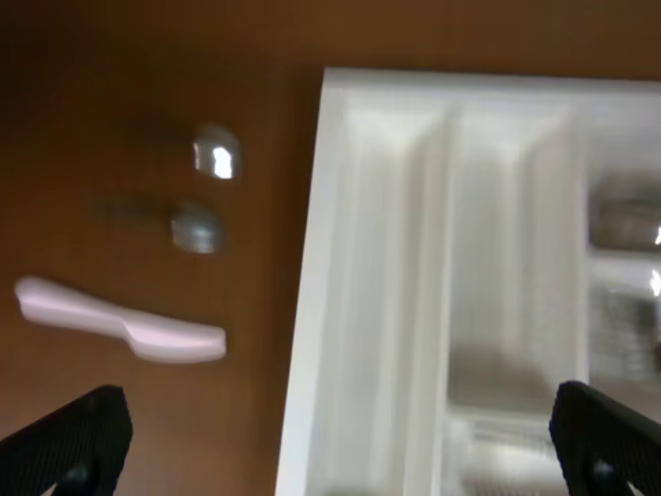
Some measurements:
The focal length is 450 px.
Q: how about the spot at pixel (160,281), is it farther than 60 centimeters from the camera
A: No.
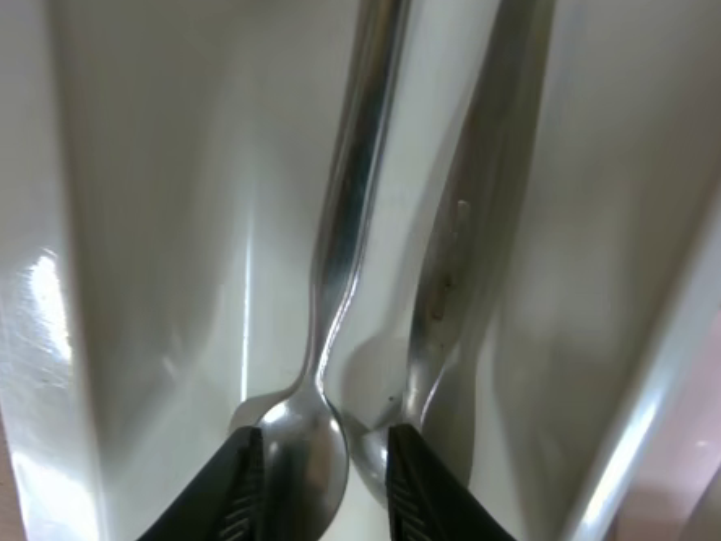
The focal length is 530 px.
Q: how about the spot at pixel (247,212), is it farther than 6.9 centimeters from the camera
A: Yes.
